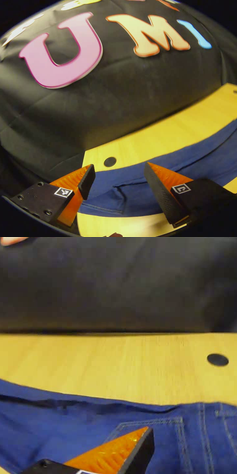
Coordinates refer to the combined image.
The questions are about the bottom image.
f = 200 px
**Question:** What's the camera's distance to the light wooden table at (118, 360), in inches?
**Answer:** Roughly 19.6 in from the viewpoint.

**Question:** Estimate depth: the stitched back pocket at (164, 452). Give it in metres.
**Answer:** It's roughly 0.249 m from the lens.

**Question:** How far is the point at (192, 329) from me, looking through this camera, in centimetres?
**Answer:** Close to 59.5 cm.

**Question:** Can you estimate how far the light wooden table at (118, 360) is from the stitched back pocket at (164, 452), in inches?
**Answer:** Estimated: 11.5 in.

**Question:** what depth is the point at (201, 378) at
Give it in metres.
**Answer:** Roughly 0.400 m.

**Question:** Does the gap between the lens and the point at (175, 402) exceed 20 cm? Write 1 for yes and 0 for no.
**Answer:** 1

